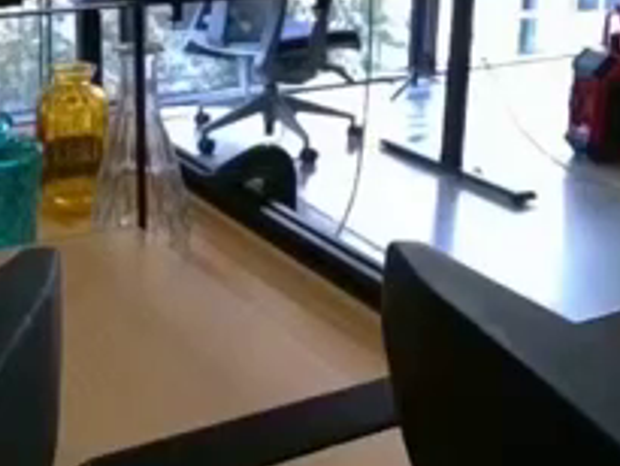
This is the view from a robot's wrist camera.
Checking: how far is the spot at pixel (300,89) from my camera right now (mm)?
3682
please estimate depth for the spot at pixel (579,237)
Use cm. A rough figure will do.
318
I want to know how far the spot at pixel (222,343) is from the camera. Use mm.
543
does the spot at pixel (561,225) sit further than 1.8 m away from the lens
Yes
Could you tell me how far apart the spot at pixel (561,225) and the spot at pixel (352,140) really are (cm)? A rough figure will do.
85
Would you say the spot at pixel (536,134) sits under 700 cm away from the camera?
Yes
